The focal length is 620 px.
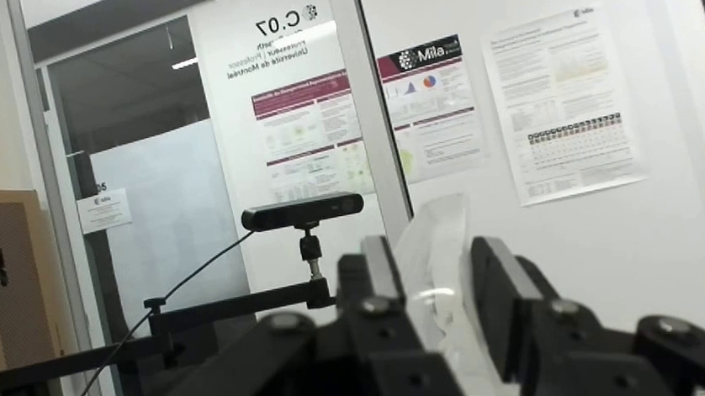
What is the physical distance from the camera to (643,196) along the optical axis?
3.285 meters

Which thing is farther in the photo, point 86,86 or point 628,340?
point 86,86

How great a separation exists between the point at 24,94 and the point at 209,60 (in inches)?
53.37

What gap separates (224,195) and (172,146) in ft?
1.368

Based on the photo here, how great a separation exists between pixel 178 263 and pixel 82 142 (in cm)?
91.2

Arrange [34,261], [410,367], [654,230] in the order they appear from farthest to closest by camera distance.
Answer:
[654,230]
[34,261]
[410,367]

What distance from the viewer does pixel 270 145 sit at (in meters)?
3.382

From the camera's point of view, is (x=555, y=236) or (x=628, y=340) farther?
(x=555, y=236)

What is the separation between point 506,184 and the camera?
3.370 m

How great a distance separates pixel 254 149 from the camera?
3.392 metres

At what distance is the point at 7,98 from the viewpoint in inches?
84.34

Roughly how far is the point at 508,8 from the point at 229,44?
1.510 metres

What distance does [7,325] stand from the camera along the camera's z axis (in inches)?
64.34

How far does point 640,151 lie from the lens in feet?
10.779

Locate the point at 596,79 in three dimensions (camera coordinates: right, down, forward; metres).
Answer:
(1.266, -0.615, 3.311)

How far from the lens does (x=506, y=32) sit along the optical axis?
336.7 cm

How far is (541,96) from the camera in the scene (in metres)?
3.347

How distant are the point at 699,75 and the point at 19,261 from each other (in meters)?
3.221

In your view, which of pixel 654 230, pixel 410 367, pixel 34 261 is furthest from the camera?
pixel 654 230

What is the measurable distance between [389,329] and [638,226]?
11.467ft

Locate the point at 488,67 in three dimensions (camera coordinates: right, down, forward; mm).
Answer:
(724, -698, 3378)

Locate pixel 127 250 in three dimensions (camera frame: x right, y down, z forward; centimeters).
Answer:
(-129.5, 30.6, 347.3)

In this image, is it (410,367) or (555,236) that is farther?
(555,236)
